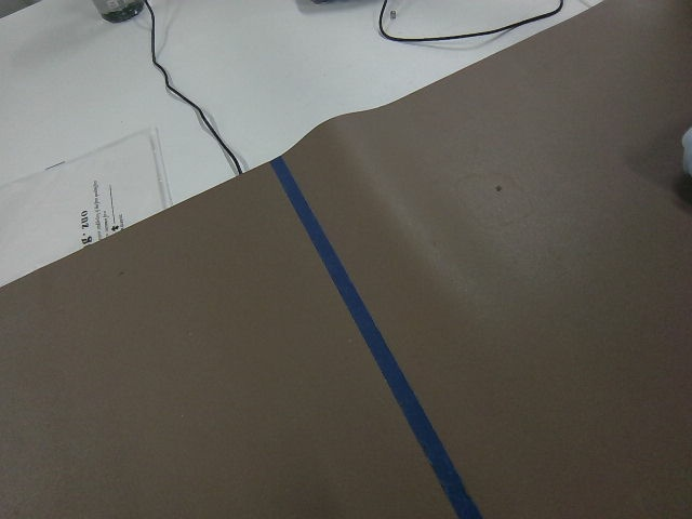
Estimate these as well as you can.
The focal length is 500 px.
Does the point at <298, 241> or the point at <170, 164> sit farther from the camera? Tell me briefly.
That would be the point at <170, 164>.

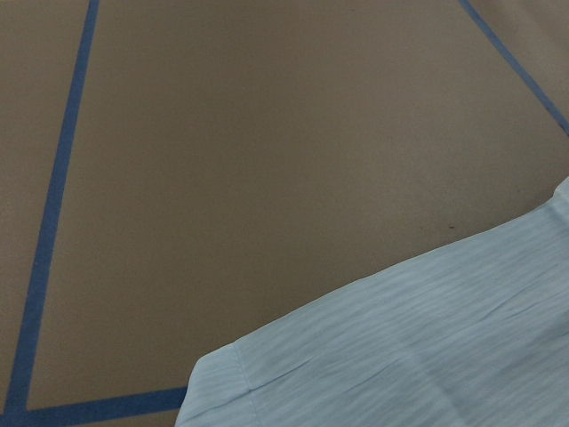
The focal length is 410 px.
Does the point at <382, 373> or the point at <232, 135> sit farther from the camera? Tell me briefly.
That would be the point at <232, 135>.

